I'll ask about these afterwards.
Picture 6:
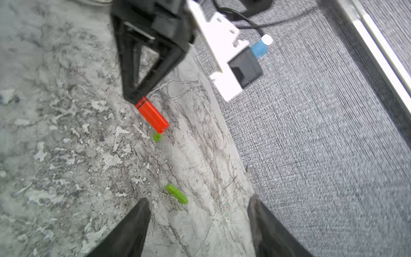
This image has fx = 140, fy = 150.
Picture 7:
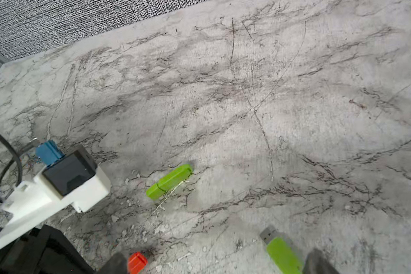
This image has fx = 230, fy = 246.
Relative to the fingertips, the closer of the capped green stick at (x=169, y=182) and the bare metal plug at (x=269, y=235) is the bare metal plug.
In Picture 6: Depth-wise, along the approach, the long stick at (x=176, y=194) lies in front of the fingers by 6.4 inches.
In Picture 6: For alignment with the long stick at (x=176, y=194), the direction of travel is left.
